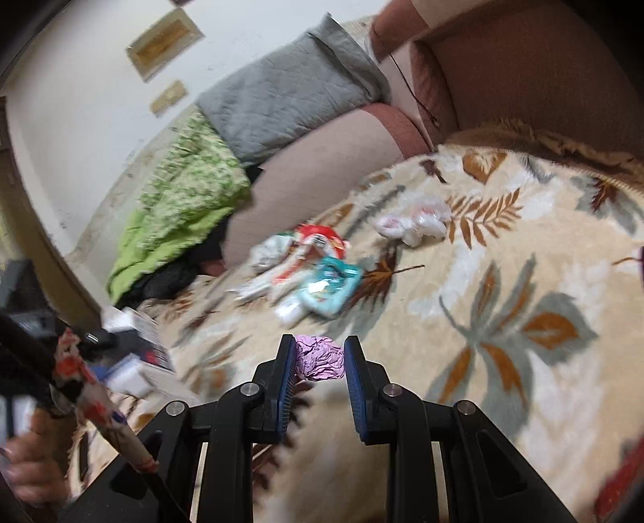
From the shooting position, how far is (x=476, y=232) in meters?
0.239

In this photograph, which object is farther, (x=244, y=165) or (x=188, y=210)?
(x=244, y=165)

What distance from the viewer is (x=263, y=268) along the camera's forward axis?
0.455 m

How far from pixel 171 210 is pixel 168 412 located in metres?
0.728

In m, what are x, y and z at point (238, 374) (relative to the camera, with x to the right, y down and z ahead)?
(-0.099, 0.120, 0.283)

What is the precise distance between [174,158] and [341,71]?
26.28 inches

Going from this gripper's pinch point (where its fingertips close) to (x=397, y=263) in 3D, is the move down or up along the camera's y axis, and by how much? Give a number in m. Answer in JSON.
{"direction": "up", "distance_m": 0.055}

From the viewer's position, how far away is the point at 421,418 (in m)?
0.063

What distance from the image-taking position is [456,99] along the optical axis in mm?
510

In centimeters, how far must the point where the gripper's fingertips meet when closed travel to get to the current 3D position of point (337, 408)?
8.4

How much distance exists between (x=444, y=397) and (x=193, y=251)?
749 millimetres

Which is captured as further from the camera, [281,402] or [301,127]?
[301,127]

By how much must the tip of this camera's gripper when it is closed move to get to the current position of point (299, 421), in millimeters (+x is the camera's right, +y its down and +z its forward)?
(-17, 84, 55)

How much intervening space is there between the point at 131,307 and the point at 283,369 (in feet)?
2.787

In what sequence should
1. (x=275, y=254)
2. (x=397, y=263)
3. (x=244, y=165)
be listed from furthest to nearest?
(x=244, y=165) → (x=275, y=254) → (x=397, y=263)

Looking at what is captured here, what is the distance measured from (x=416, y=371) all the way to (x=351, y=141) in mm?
633

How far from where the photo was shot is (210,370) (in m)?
0.314

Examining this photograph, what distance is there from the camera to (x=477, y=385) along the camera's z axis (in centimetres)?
12.8

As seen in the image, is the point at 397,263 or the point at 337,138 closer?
the point at 397,263

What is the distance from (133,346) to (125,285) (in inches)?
28.56

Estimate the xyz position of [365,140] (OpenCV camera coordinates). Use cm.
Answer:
(13.2, -38.2, 60.1)

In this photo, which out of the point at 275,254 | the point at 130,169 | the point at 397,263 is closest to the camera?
the point at 397,263

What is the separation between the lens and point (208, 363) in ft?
1.084

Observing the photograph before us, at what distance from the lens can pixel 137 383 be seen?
0.121m

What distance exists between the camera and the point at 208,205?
0.628 metres

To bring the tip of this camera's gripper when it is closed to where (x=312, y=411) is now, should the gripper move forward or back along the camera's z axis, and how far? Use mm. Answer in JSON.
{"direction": "forward", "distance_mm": 58}

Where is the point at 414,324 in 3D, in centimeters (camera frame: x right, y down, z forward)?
(8.4, 4.0, 20.3)
